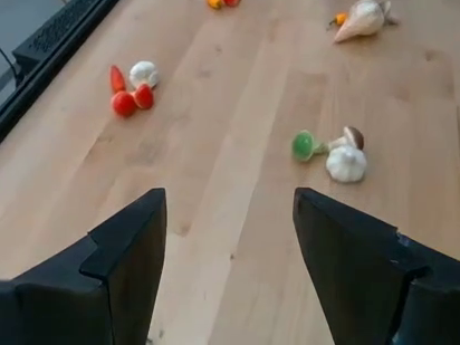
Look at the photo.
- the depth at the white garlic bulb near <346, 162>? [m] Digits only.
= 0.340
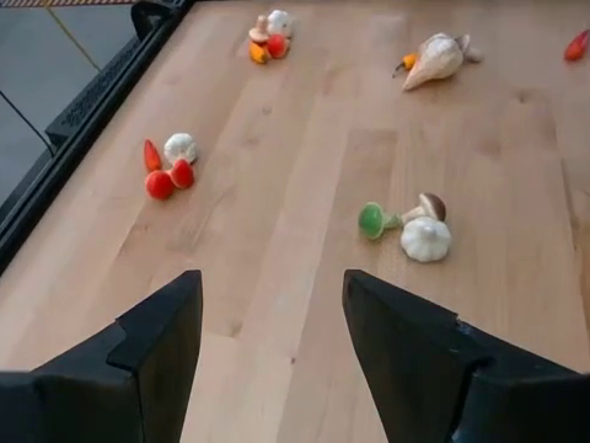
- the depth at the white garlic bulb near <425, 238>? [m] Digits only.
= 0.308
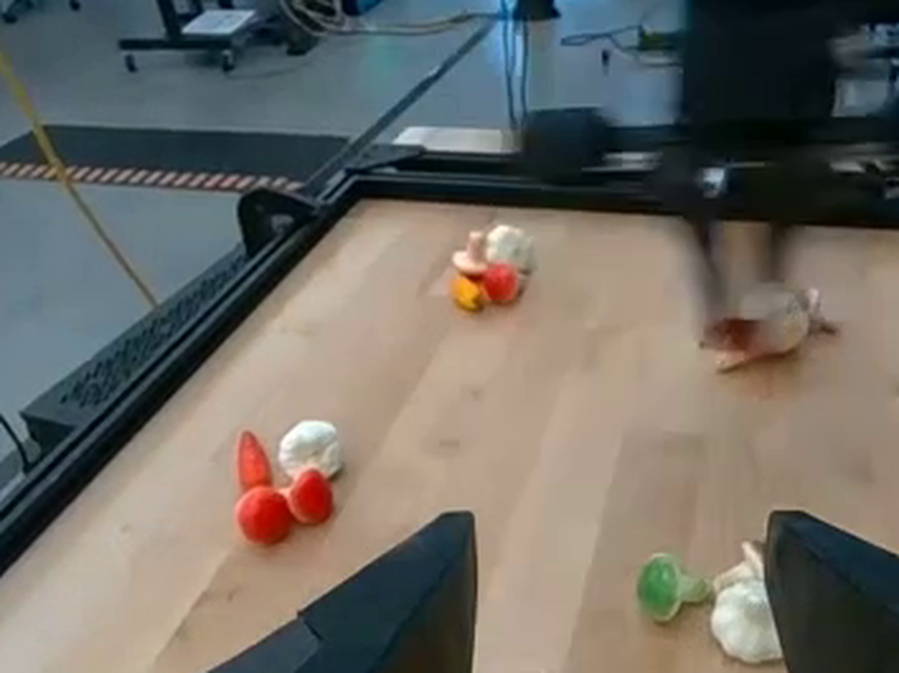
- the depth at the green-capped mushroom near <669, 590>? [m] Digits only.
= 0.376
